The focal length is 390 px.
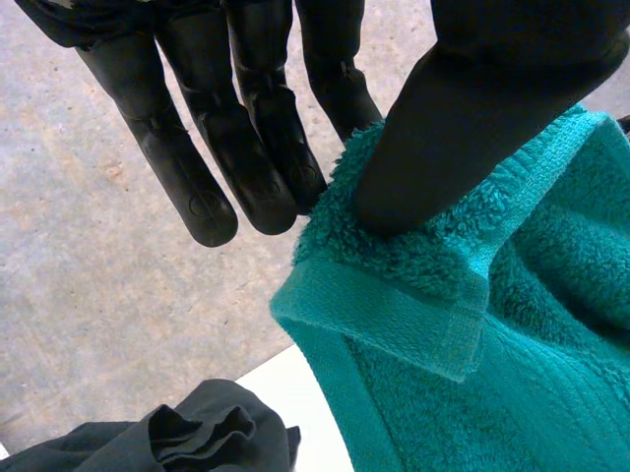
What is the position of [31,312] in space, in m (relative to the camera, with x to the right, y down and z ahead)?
(-0.431, 0.110, 0.579)

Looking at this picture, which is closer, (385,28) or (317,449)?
(317,449)

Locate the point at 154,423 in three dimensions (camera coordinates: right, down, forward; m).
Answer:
(-0.130, 0.148, 0.307)

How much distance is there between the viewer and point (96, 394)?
60.8 cm

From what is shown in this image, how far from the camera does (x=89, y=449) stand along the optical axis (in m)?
0.329

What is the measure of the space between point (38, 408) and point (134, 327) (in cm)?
17.5

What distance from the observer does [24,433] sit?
0.576 m

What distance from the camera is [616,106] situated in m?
1.002

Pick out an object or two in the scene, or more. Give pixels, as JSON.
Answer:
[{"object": "towel", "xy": [491, 374]}]

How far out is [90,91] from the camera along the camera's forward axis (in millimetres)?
603

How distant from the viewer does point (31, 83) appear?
1.894 ft

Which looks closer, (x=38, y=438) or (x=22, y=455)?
(x=22, y=455)

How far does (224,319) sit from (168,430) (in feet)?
1.158

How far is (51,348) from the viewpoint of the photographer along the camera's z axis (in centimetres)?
58.8

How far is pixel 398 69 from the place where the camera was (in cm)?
78.9

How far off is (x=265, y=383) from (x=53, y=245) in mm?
391

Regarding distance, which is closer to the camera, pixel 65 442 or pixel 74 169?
pixel 65 442

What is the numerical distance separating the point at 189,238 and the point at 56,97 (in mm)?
292
